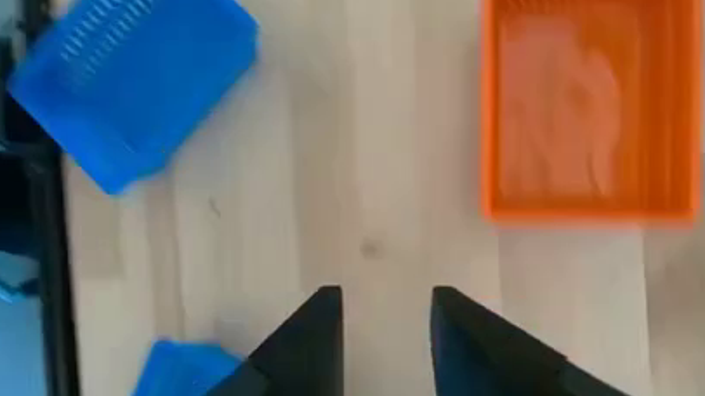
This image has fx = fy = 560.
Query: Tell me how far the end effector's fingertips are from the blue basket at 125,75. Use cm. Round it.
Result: 39 centimeters
